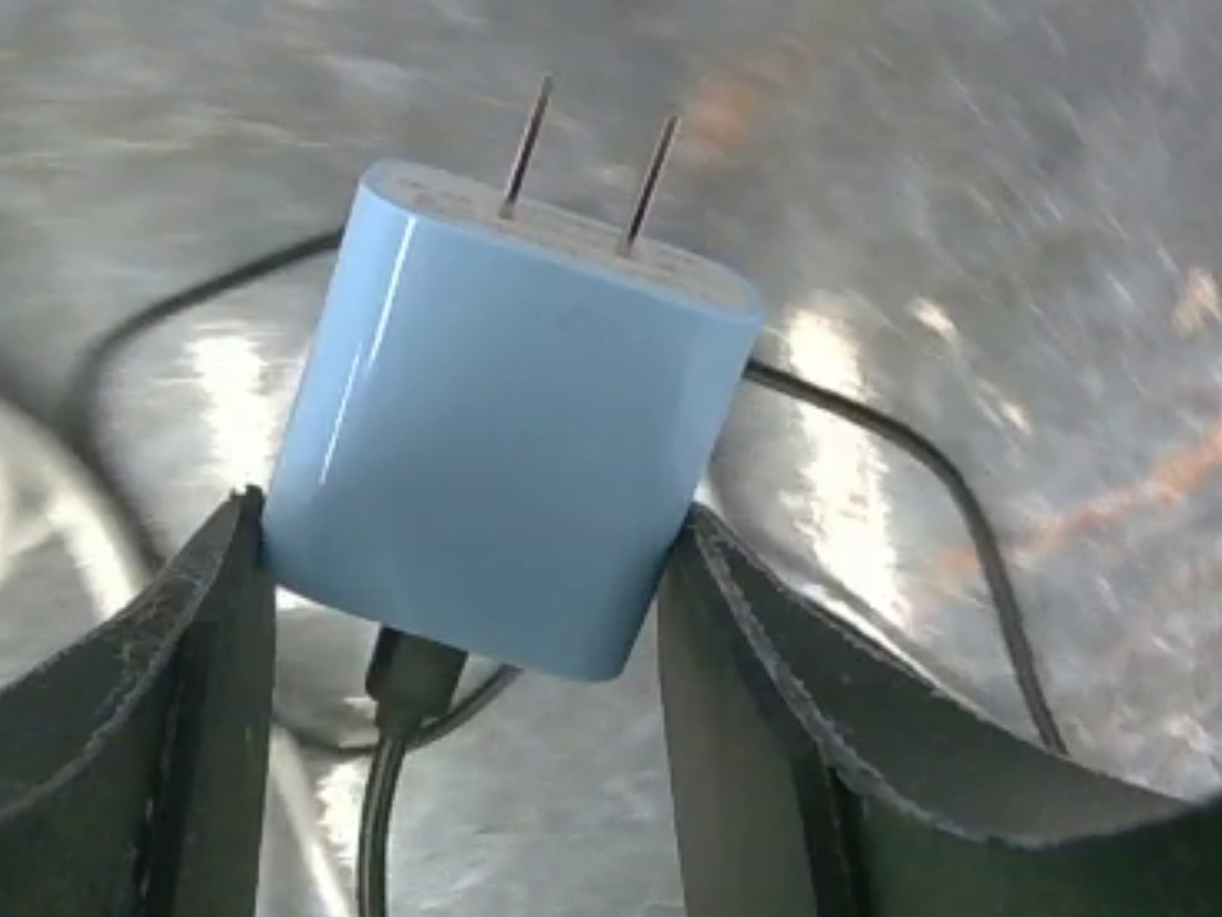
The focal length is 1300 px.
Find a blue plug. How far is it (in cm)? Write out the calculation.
Location: (523, 370)
Edge pixels: (324, 314), (719, 430)
Apparent size = √((719 − 324)² + (430 − 314)²) = 412 px
Real size ≈ 4.1 cm
Distance = focal length × real size ÷ apparent size = 1300 × 4.1 ÷ 412 = 12.9 cm
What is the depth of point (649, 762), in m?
0.268
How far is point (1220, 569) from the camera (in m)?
0.246
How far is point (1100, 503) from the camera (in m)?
0.248
